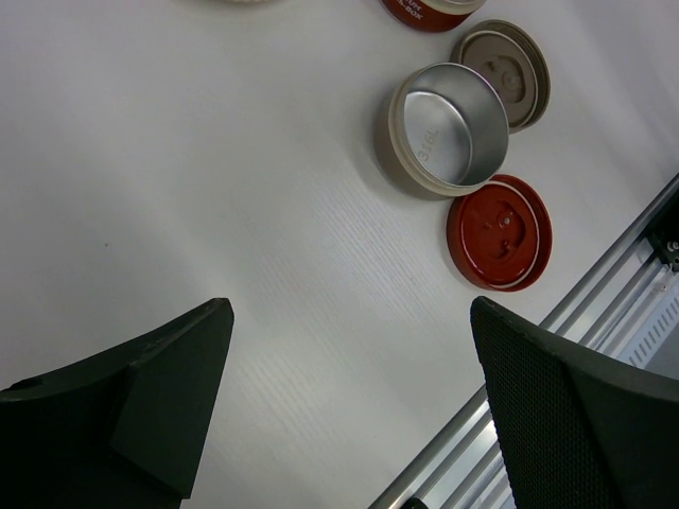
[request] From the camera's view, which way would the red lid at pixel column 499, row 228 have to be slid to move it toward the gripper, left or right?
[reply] left
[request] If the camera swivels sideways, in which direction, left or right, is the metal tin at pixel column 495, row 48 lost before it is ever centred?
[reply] left
